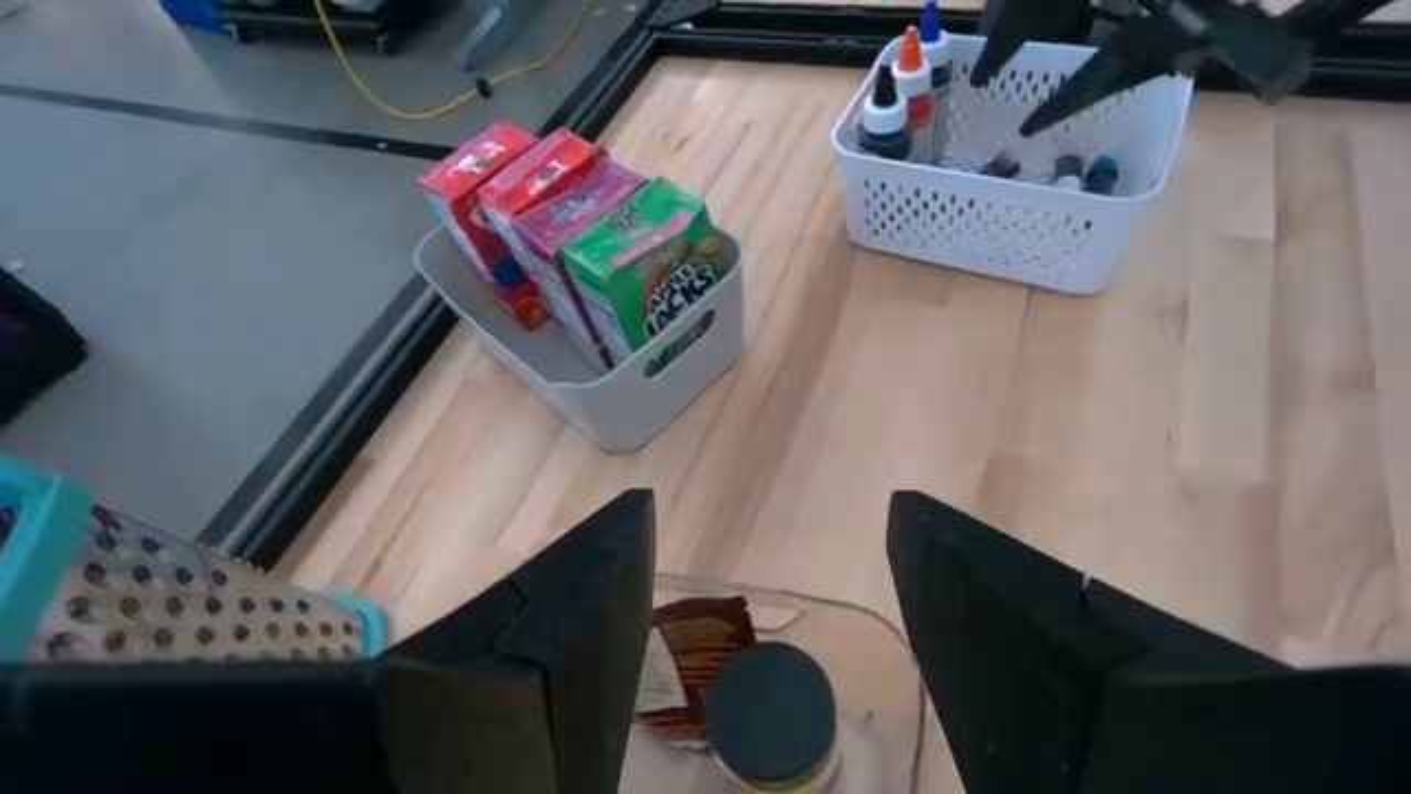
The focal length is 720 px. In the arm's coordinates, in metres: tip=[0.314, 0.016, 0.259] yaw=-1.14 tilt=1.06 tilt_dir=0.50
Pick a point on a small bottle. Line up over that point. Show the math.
Small bottle: pixel (885, 135)
Going straight down, the gripper lands at: (808, 777)
Offset right in the image ≈ 0.080 m
Offset up in the image ≈ 0.371 m
Image right, in the arm's axes = (cos(yaw), sin(yaw)) = (cos(-1.14), sin(-1.14)) = (0.418, -0.909)
Image up, in the arm's axes = (-sin(yaw), cos(yaw)) = (0.909, 0.418)
Move = offset right × image right + offset up × image up = 0.080 × (0.418, -0.909) + 0.371 × (0.909, 0.418) = (0.371, 0.082) m
New position = tip + move = (0.314, 0.016) + (0.371, 0.082) = (0.685, 0.098) m
Distance to move = √(0.371² + 0.082²) = 0.380 m
Lined up to begin with (within 0.02 m)? 0.380 ≥ 0.02, so no
